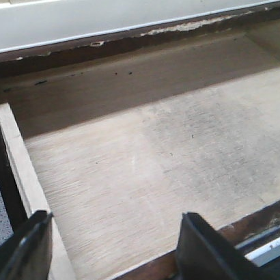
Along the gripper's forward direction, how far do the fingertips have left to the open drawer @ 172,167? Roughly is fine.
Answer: 14 centimeters.
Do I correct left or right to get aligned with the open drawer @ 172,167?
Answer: Right.
